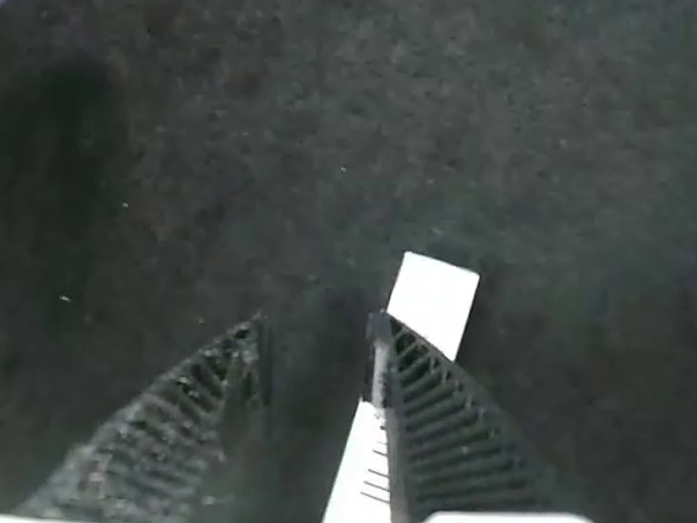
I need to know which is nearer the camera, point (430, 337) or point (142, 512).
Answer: Point (142, 512).
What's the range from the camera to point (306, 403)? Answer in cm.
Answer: About 14.3 cm.
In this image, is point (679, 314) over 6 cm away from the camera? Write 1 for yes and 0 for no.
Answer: 1
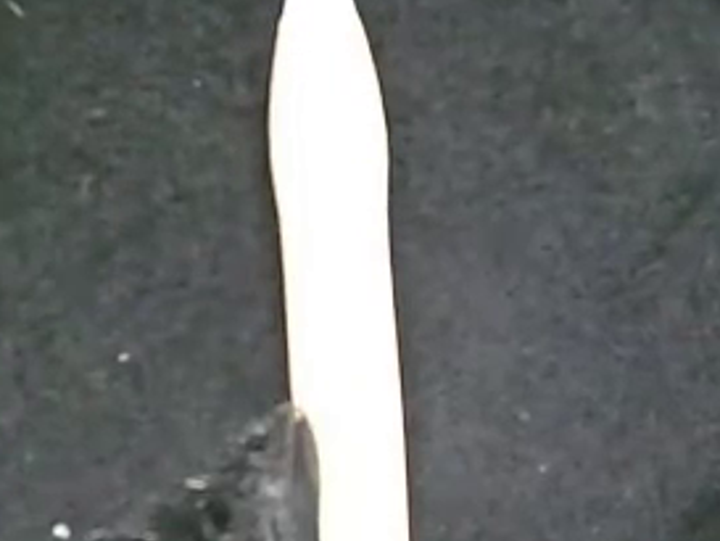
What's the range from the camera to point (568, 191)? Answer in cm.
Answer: About 12.7 cm.
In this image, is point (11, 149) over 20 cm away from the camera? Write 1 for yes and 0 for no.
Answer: 0
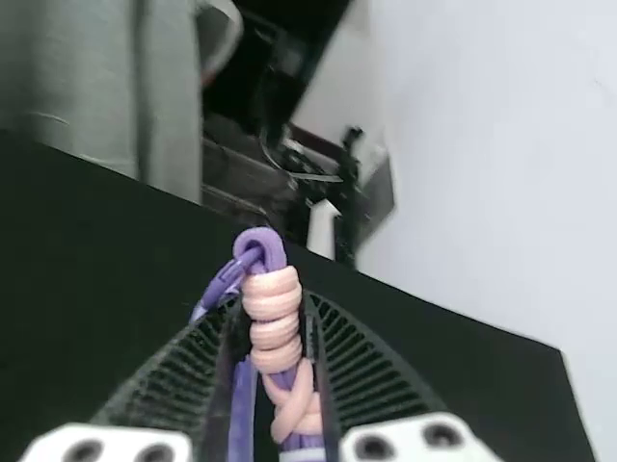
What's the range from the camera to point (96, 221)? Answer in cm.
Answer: About 39.6 cm.
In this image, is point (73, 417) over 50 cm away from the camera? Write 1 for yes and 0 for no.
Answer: 0
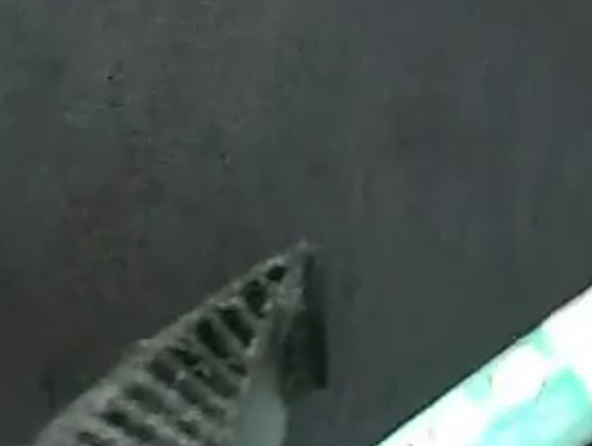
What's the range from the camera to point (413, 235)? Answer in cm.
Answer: About 19.7 cm.
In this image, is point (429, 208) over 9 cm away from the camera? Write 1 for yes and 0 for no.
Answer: 1
